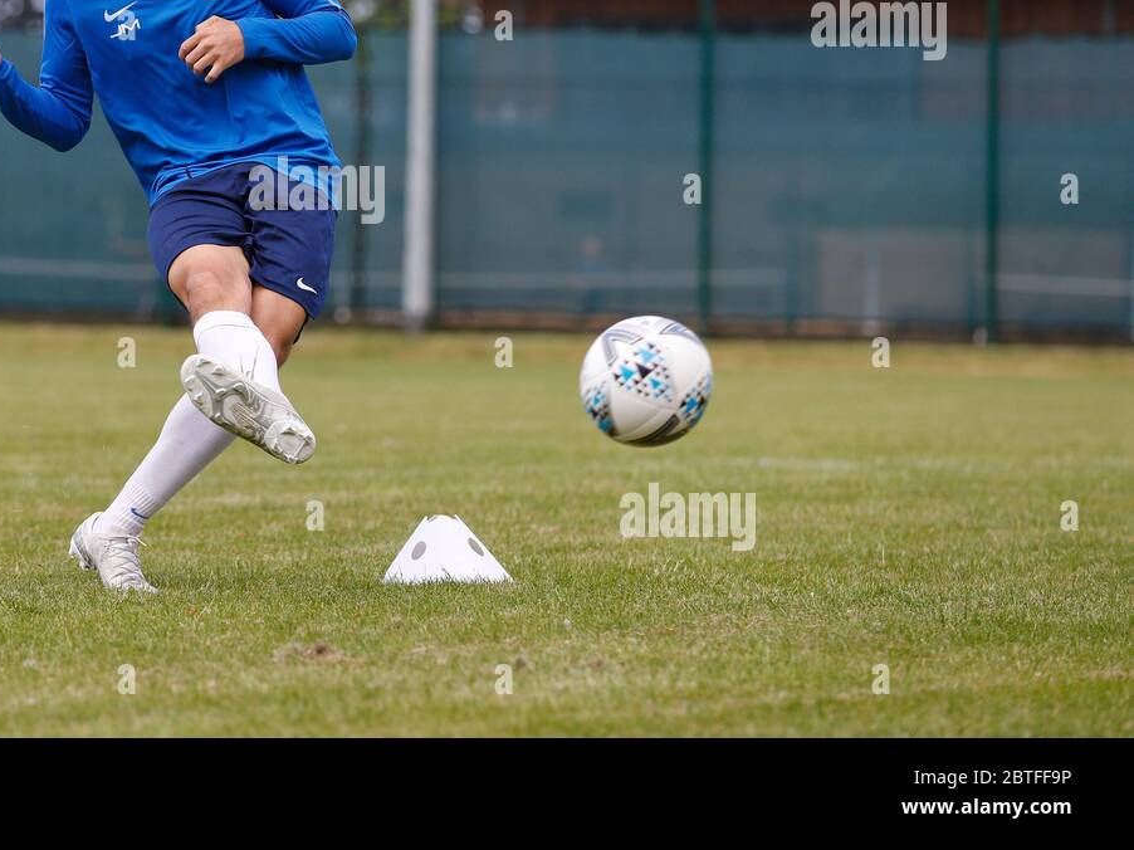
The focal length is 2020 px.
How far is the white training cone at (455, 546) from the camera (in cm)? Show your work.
Edges: (383, 581), (512, 579)
Physical size ≈ 37.1 cm
Apparent size = √((512 − 383)² + (581 − 579)²) = 129 px
Depth = focal length × physical size / apparent size = 2020 × 37.1 / 129 = 580.9 cm
